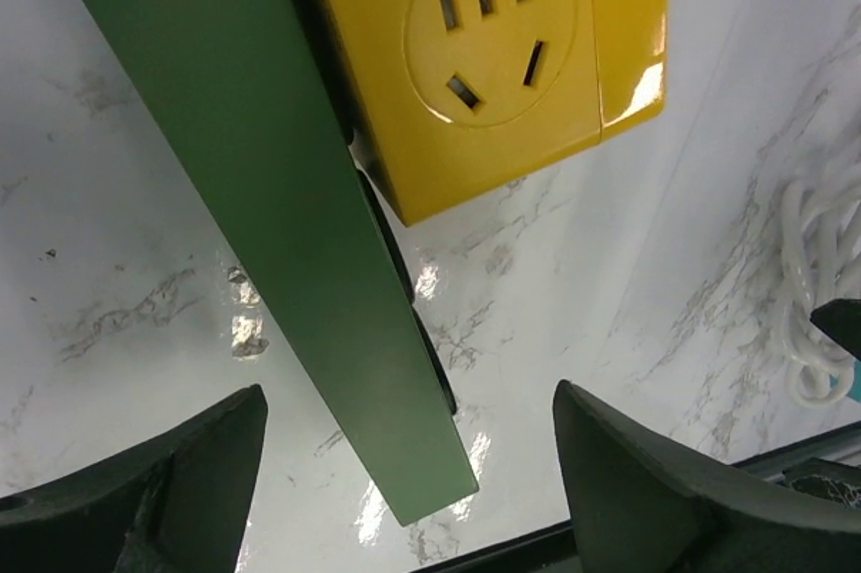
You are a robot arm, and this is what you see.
(1) Determine whether the yellow plug is positioned to the right of the gripper in the frame. Return a boolean.
Solution: true
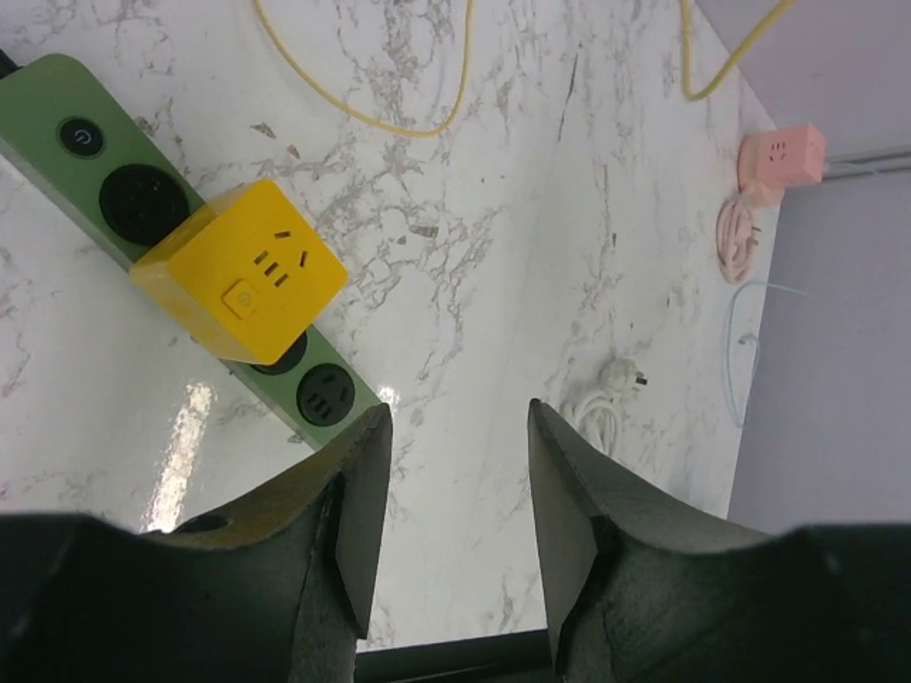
(2) Determine whether the yellow cube adapter is positioned to the right of the gripper in the frame. Return a boolean.
Solution: false
